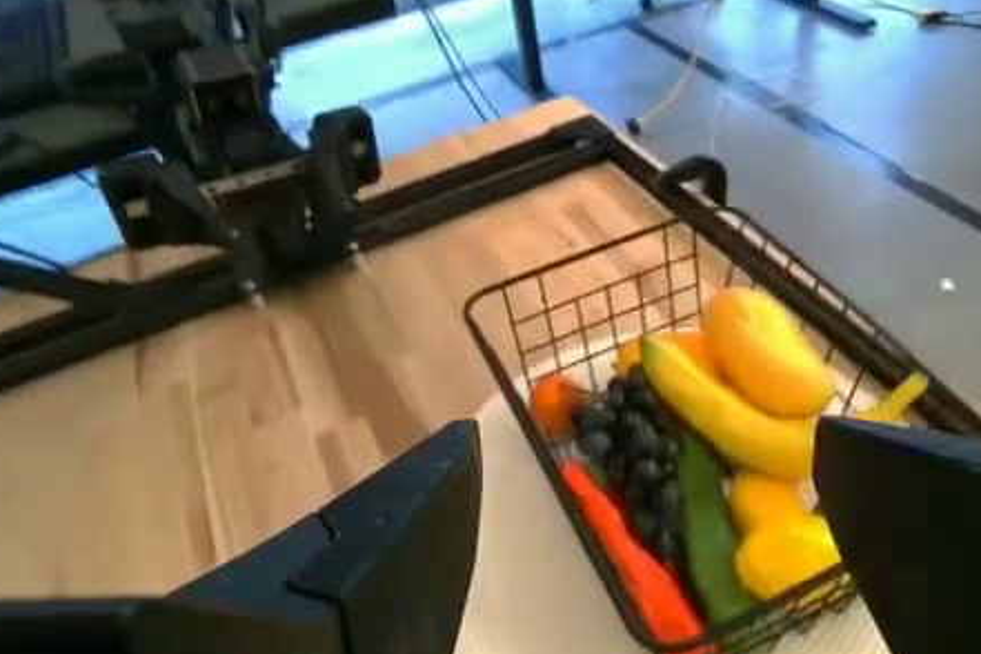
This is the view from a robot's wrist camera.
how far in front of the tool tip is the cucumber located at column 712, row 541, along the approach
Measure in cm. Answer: 27.1 cm or so.
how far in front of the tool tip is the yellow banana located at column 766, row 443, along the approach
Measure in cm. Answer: 30.2 cm or so.
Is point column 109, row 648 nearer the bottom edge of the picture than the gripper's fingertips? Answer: Yes.
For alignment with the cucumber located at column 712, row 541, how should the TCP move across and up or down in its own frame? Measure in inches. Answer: In the gripper's own frame, pointing the fingers straight at the cucumber located at column 712, row 541 calls for a shift of 2.6 in to the right and 8.8 in down.
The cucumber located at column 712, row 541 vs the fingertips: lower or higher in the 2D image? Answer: The cucumber located at column 712, row 541 is lower in the 2D image.
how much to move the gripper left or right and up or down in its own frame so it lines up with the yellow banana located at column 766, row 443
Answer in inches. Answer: Shift 4.0 in to the right and 6.8 in down.
